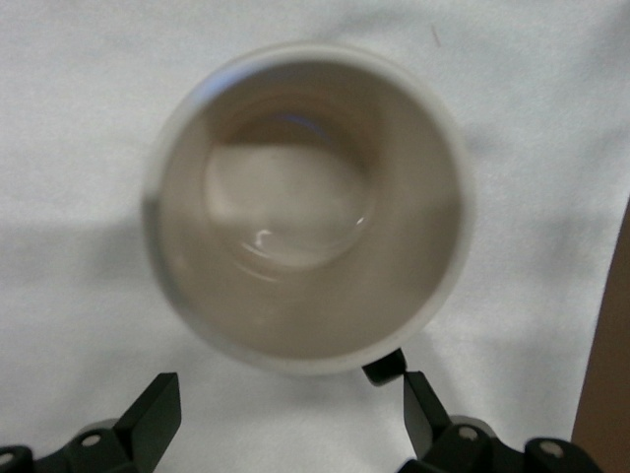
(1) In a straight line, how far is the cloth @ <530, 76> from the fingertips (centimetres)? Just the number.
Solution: 18.6
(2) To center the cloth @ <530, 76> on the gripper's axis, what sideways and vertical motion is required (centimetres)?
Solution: right: 11.8 and up: 13.7
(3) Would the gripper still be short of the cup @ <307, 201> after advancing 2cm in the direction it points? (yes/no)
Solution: Yes.
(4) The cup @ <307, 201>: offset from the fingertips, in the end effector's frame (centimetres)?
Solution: right: 0.6, up: 7.4 and forward: 3.8
